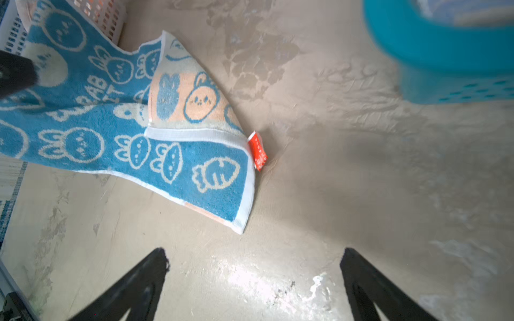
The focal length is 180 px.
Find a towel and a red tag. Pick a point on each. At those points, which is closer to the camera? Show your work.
Towel: at (74, 123), depth ≈ 25.7 cm
Red tag: at (254, 139), depth ≈ 17.7 cm
Comparison: 17.7 < 25.7
Answer: red tag
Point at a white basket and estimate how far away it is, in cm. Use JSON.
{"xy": [106, 12], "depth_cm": 32.1}
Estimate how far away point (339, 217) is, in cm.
15.1
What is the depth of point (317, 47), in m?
0.184
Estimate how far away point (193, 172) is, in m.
0.220
